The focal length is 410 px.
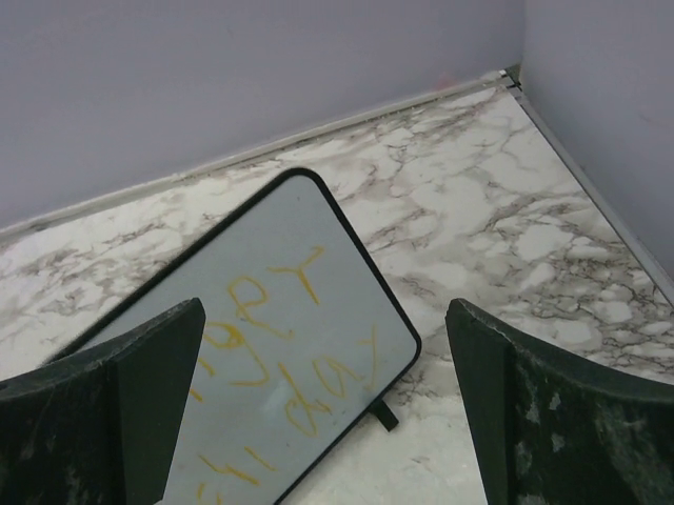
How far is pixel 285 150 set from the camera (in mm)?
623

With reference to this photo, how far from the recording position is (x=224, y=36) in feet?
1.695

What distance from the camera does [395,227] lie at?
0.487 m

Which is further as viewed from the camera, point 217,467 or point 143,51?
point 143,51

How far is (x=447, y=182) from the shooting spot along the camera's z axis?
0.507 meters

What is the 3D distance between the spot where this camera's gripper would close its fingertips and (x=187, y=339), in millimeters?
47

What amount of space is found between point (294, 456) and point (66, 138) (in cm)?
55.6

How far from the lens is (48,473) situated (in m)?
0.072

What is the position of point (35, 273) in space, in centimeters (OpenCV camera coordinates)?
(-45.1, 2.6, 60.2)

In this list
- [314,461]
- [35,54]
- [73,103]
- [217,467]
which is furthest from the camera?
[73,103]

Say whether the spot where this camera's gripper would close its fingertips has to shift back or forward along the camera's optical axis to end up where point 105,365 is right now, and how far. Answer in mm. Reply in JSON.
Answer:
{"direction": "back", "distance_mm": 60}

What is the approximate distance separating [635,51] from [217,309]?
426 mm

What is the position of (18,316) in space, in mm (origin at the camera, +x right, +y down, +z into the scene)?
(-442, 83, 559)

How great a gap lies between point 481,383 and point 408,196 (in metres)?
0.417

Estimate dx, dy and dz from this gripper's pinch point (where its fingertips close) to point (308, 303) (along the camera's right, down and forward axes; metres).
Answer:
(-0.017, 0.014, 0.142)

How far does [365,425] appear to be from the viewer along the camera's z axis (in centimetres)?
36.8

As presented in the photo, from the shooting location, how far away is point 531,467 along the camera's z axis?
82 millimetres

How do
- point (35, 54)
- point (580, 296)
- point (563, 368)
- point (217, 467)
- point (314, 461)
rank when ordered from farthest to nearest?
point (35, 54) → point (580, 296) → point (314, 461) → point (217, 467) → point (563, 368)

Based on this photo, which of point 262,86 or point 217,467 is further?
point 262,86

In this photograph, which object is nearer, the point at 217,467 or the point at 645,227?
the point at 217,467

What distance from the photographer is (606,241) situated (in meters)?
0.411

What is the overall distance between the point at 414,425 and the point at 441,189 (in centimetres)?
27.7

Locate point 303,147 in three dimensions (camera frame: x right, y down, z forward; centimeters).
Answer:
(-5.4, -16.1, 61.5)

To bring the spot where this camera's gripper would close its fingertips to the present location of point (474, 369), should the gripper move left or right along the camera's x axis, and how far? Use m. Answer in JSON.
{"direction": "right", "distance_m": 0.044}

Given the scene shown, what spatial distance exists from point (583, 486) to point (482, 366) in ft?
0.140

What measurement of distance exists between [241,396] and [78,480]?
21.0cm

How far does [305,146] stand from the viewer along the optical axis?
615 millimetres
